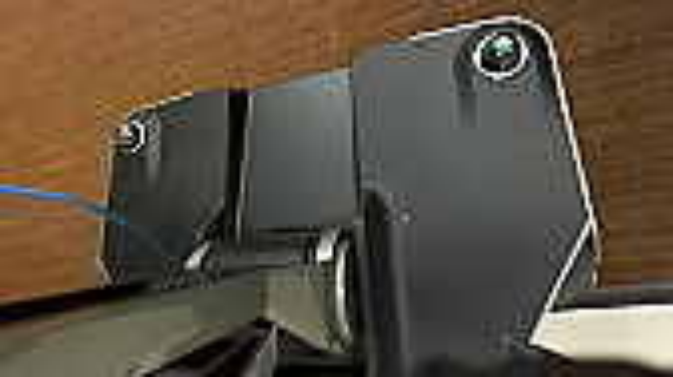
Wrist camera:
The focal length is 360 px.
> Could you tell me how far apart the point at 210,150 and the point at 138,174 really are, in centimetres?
13.5 cm
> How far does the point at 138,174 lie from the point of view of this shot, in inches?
22.2 in
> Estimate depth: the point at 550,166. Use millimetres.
375 mm
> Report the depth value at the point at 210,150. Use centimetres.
52.7 cm
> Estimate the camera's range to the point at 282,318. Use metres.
0.262 m
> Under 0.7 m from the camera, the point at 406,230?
Yes
